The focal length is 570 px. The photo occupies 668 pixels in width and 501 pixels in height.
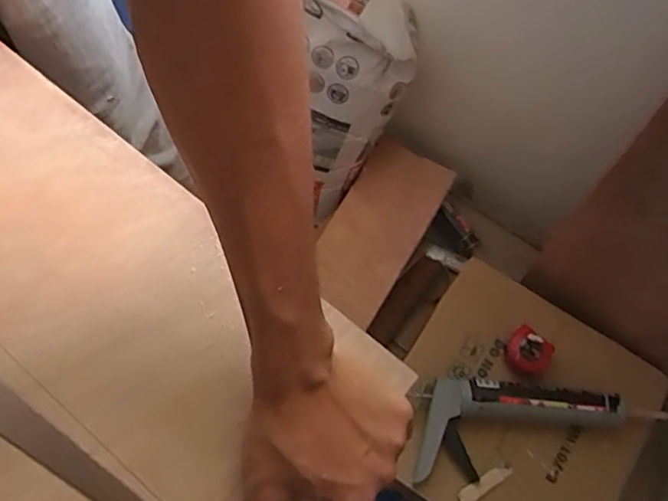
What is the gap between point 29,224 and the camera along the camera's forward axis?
1.384ft

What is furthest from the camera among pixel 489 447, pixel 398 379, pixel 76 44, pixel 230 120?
pixel 489 447

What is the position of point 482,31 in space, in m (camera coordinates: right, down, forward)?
(0.205, -0.302, 0.786)

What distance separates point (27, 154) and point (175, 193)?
0.418 ft

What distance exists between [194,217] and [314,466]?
19.9 centimetres

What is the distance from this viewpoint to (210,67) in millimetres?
241

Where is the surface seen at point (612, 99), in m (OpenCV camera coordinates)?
(0.321, -0.173, 0.658)

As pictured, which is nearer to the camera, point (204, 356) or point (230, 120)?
point (230, 120)

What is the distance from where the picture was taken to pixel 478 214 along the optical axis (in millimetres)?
1192

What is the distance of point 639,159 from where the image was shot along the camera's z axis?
0.653 m

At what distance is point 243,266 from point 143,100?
0.549m

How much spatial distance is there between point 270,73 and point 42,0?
381 mm

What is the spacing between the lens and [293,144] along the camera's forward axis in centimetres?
27.8

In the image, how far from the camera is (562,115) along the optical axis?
73.5 centimetres

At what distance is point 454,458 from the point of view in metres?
0.829

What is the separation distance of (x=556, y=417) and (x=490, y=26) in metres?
0.561

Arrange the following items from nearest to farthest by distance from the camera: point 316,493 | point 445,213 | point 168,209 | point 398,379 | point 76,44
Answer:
1. point 316,493
2. point 398,379
3. point 168,209
4. point 76,44
5. point 445,213

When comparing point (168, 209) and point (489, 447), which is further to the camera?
point (489, 447)

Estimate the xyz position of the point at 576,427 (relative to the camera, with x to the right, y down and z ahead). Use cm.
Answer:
(35.4, 25.7, 83.4)

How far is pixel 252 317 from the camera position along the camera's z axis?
31.4cm

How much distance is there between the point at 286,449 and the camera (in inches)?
12.76

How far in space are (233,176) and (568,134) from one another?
59.8 cm

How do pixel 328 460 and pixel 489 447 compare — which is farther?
pixel 489 447
